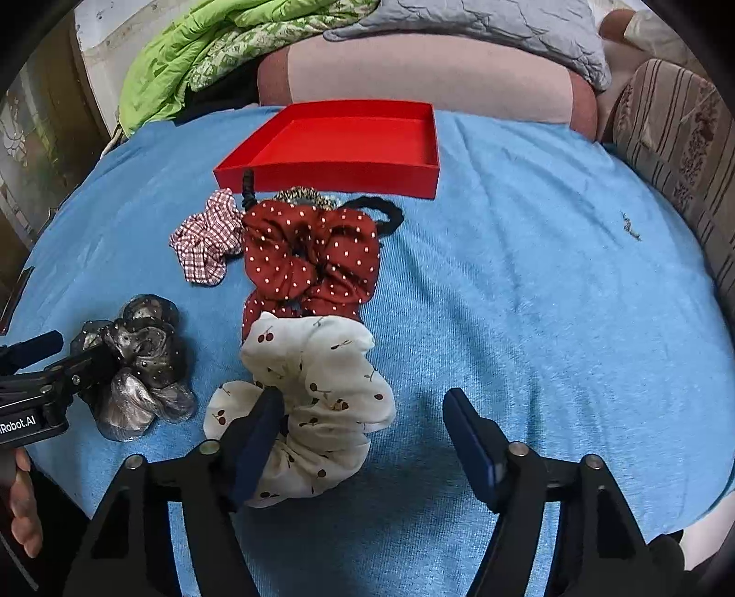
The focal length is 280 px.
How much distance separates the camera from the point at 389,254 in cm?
20.4

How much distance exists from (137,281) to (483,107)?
0.654 m

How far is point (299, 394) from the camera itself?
0.381 feet

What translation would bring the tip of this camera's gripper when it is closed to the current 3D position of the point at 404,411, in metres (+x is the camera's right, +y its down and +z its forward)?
(0.021, 0.013, 0.012)

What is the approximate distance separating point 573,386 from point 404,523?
128 mm

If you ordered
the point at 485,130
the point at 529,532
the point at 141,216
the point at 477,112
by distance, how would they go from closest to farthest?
the point at 529,532
the point at 141,216
the point at 485,130
the point at 477,112

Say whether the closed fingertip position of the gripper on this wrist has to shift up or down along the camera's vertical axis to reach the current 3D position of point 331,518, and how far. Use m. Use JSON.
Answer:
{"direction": "down", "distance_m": 0.062}

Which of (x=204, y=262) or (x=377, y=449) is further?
(x=204, y=262)

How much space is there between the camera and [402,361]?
0.514ft

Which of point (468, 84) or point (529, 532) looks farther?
point (468, 84)

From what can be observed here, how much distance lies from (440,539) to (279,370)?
0.114 m

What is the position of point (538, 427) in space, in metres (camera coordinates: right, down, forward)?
(0.097, 0.061, 0.126)

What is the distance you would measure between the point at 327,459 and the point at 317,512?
0.037 m

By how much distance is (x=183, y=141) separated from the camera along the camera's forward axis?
1.354 feet

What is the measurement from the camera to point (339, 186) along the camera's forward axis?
0.827 ft

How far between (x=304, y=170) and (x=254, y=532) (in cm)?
28.5

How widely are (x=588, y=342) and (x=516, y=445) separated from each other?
141 mm

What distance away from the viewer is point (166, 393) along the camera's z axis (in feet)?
0.409

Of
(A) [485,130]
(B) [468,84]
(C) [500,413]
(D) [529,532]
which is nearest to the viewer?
(D) [529,532]

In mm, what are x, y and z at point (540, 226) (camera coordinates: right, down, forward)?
(171, -87, 222)

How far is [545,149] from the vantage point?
12.66 inches

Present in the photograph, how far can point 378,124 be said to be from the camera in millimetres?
356

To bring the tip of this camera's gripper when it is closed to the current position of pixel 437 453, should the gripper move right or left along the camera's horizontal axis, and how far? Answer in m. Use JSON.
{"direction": "right", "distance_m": 0.036}

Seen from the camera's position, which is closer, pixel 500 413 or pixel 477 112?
pixel 500 413

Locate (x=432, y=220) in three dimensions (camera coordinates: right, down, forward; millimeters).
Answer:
(60, -83, 228)

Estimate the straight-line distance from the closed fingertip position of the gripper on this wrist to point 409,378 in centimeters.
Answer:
3.3

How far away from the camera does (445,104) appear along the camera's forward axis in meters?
0.442
